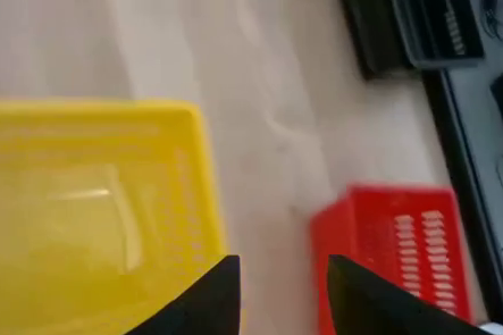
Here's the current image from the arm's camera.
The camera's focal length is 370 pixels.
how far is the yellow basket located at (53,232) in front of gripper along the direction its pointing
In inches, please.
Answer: 3.2
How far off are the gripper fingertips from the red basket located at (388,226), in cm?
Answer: 22.4
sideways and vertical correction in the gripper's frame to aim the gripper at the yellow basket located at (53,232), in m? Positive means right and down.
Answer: (-0.113, 0.025)
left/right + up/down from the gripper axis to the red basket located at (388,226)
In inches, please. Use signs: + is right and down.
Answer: (4.2, 2.6)
